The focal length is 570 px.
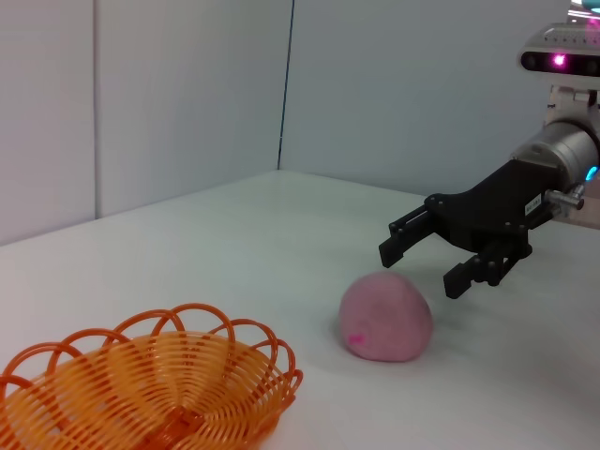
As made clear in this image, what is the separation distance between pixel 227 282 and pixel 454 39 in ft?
1.588

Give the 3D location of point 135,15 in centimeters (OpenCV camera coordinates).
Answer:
(-15.6, -20.9, 56.9)

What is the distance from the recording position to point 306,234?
596 mm

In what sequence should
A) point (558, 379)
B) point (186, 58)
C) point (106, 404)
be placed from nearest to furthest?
1. point (106, 404)
2. point (558, 379)
3. point (186, 58)

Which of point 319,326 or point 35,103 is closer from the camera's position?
point 319,326

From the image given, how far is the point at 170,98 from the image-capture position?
0.639 m

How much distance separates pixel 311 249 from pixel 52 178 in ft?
0.818

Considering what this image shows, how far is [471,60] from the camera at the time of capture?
75.0 centimetres

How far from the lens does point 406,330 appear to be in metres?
0.356

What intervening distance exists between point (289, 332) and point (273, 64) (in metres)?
0.511

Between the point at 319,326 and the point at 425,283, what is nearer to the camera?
the point at 319,326

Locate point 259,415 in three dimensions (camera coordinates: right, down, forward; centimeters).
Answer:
(-1.7, 9.3, 28.4)

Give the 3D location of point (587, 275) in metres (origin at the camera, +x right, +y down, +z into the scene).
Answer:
(0.278, 0.046, 0.547)

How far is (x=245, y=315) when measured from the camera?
412 mm

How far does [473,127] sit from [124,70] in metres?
0.456

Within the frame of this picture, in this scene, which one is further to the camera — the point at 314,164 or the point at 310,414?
the point at 314,164

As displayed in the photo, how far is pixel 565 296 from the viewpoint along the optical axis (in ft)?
1.621

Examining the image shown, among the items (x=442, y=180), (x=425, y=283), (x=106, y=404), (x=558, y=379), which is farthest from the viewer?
(x=442, y=180)

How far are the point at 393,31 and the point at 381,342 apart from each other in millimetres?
542

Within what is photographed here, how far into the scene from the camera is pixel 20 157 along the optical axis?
19.49 inches

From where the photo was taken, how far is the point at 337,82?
2.697 ft

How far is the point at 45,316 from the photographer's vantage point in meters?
0.389

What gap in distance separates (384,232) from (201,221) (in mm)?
200
